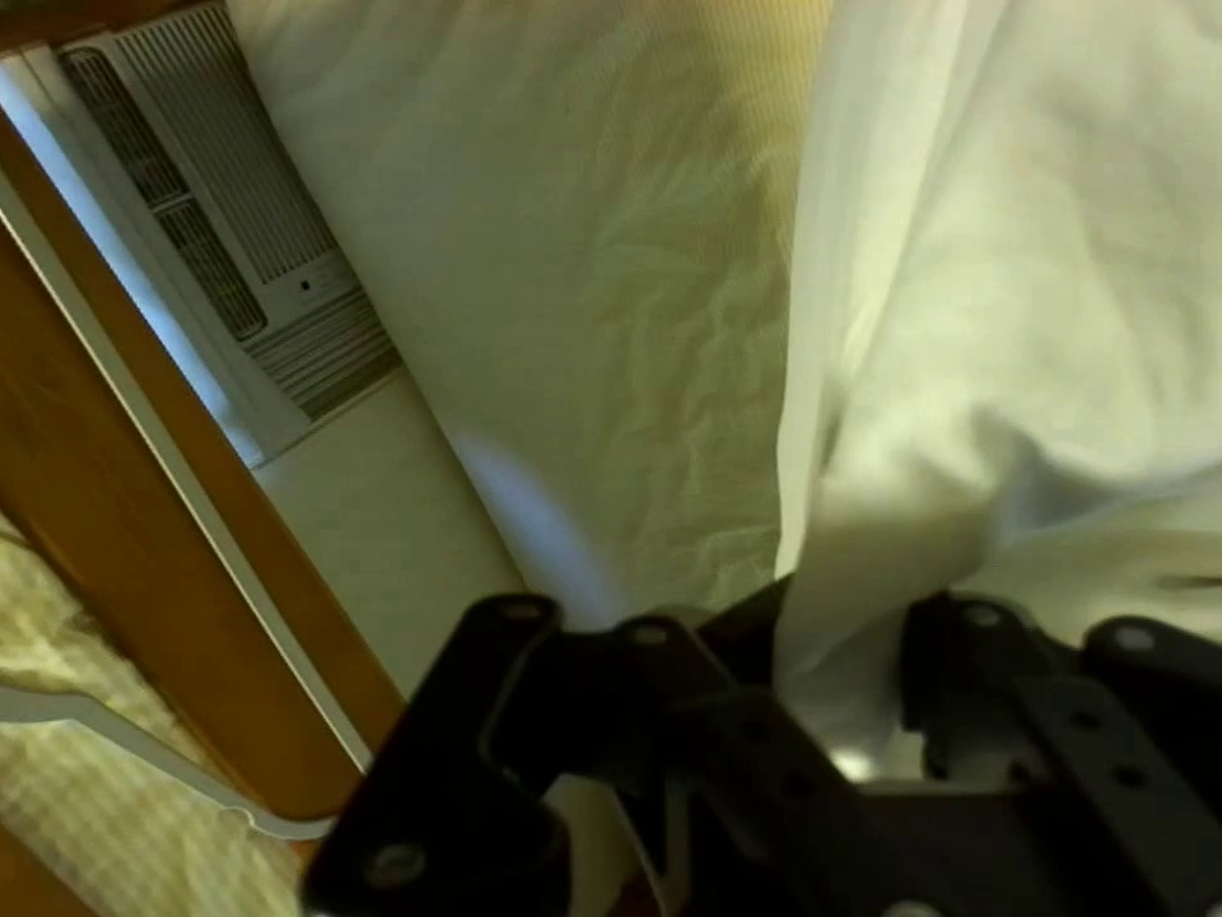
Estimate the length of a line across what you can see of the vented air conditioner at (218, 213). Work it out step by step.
Real size ≈ 28.5 cm
Edge pixels: (135, 262), (294, 170)
Size in pixels = √((294 − 135)² + (262 − 170)²) = 184 px
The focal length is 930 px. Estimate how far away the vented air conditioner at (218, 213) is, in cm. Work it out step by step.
Distance = focal length × real size ÷ size in pixels = 930 × 28.5 ÷ 184 = 144.0 cm
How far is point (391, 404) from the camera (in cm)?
164.6
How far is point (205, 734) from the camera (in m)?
0.469
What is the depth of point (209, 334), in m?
1.367
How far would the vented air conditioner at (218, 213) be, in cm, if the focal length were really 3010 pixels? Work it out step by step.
Distance = focal length × real size ÷ size in pixels = 3010 × 28.5 ÷ 184 = 466.2 cm
